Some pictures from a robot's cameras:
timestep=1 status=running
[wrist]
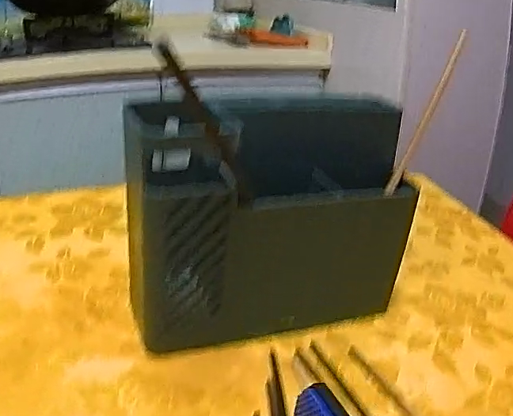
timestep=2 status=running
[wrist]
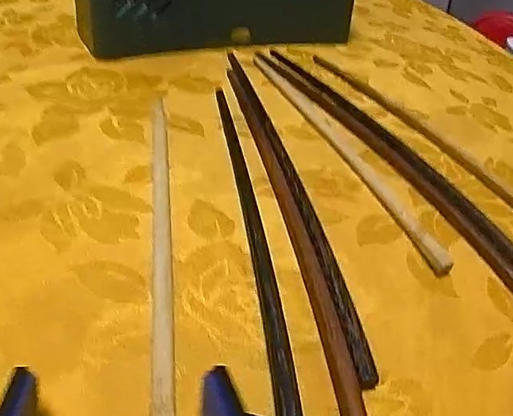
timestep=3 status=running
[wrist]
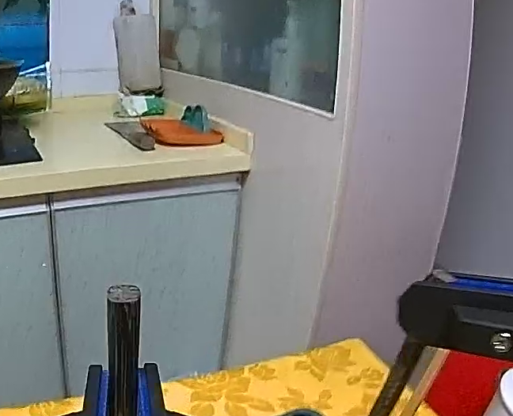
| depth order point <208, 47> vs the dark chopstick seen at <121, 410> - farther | Point <208, 47>. |
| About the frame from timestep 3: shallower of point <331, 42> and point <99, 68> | Point <331, 42>. |
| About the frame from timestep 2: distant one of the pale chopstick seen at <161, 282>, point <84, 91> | Point <84, 91>. |
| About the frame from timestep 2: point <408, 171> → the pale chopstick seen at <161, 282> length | 6 inches. |
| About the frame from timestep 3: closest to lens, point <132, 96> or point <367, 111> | Point <367, 111>. |
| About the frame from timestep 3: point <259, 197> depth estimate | 37 inches. |
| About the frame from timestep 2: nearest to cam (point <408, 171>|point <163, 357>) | Point <163, 357>. |
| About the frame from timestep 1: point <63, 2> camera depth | 38 inches. |
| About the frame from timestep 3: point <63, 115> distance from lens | 47 inches. |
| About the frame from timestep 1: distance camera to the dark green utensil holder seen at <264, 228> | 12 inches. |
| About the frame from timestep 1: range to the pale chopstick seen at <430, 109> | 15 inches. |
